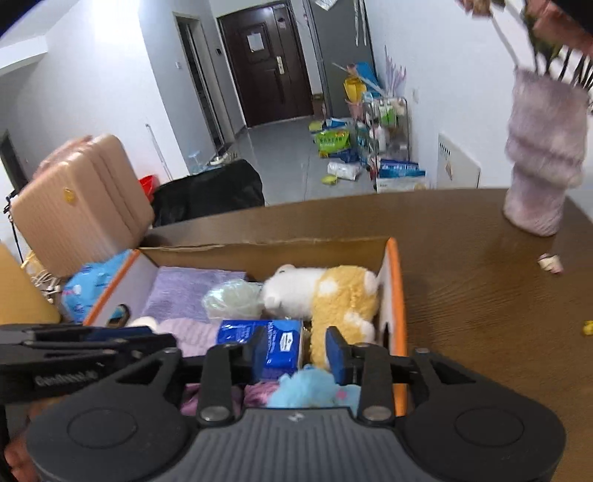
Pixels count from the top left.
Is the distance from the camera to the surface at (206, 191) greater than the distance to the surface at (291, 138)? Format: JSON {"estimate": false}
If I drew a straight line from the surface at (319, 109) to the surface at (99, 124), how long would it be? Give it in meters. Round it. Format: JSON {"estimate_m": 3.1}
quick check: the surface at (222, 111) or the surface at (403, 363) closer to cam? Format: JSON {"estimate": "surface at (403, 363)"}
